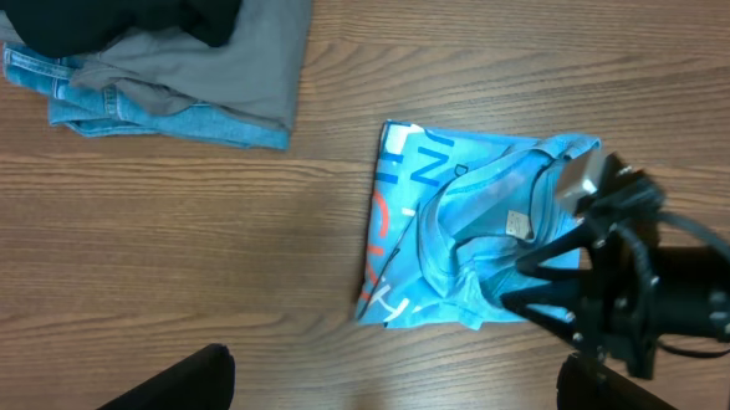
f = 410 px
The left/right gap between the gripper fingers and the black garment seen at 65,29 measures 25.0 centimeters to the left.
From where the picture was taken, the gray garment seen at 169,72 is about 34.1 centimeters away.
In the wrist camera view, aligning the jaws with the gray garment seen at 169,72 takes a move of 19.6 centimeters to the left and 3.9 centimeters up.
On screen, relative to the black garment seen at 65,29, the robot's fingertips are lower.
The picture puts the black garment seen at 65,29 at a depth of 29.9 centimeters.
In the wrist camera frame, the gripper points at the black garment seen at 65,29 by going up.
